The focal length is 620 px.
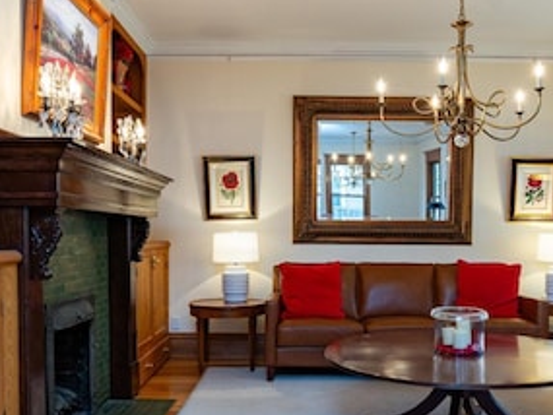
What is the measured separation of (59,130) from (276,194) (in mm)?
2769

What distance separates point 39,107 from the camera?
3.00m

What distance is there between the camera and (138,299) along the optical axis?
4.49m

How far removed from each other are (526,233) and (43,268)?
4.35 metres

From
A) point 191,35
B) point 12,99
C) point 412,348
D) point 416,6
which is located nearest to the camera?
point 12,99

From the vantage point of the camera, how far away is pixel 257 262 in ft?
18.3

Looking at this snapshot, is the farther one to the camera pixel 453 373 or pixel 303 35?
pixel 303 35

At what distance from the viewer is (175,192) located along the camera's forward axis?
18.5ft

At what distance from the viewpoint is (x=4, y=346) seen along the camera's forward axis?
2503 millimetres

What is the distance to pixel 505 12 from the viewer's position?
4.70 m

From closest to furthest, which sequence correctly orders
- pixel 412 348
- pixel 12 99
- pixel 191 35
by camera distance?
1. pixel 12 99
2. pixel 412 348
3. pixel 191 35

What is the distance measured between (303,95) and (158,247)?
6.15ft

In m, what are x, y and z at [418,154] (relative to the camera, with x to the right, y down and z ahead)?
(1.30, -0.49, 5.59)

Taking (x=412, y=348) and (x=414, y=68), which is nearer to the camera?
(x=412, y=348)

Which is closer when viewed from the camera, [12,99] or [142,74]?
[12,99]

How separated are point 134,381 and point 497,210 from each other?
11.3 ft

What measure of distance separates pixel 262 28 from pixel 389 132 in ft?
4.74

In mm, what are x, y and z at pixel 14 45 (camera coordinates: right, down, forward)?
(-1169, -726, 2857)

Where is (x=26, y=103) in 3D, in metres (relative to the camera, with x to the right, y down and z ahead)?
(-1.15, -0.48, 2.92)

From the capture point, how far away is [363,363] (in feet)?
10.4

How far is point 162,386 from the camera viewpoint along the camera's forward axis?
14.9ft

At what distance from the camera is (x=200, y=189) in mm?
5620

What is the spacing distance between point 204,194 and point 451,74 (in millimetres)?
2450
